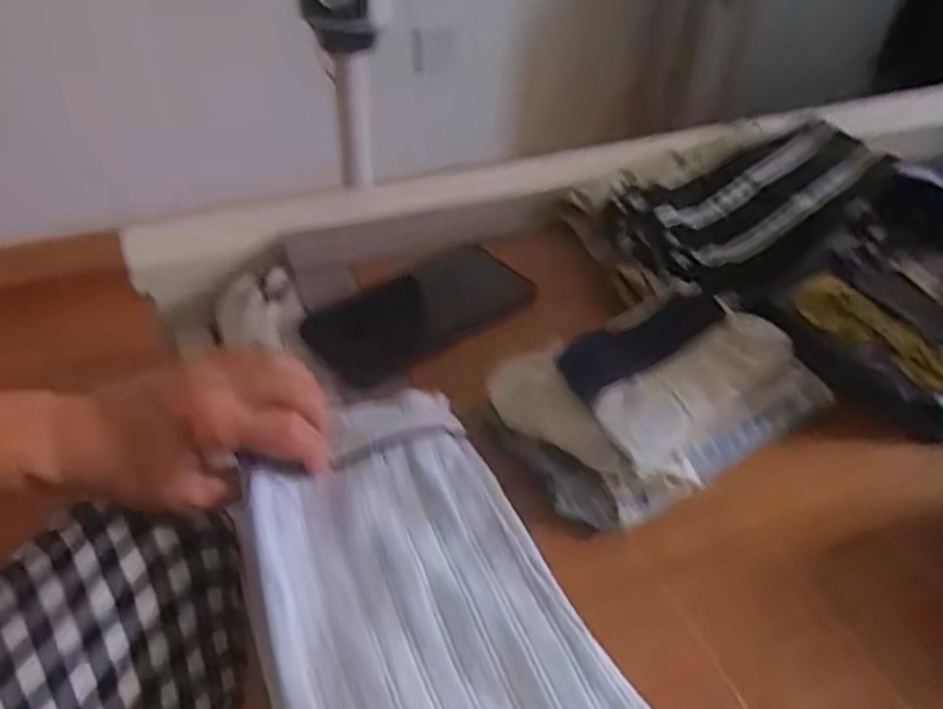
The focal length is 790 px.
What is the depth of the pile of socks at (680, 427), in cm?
48.9
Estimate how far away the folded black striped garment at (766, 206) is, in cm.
63.0
